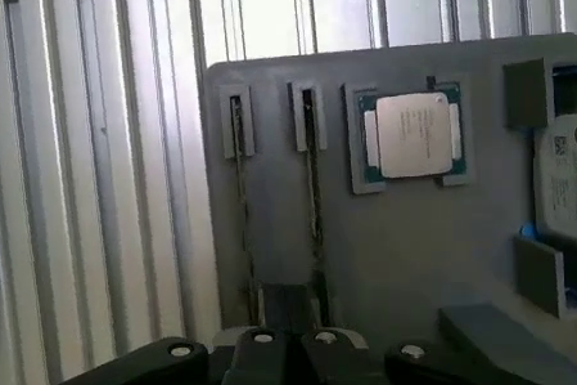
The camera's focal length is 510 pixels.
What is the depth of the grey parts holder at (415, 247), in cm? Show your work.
Actual size ~ 17.4 cm
Opposite edges: (213, 219), (530, 203)
Size in the image = sqrt((530 - 213)**2 + (219 - 203)**2) = 317 px
Depth = focal length * actual size / size in the image = 510 * 17.4 / 317 = 28.0 cm
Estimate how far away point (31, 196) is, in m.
0.283
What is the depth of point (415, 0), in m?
0.277
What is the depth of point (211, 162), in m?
0.278
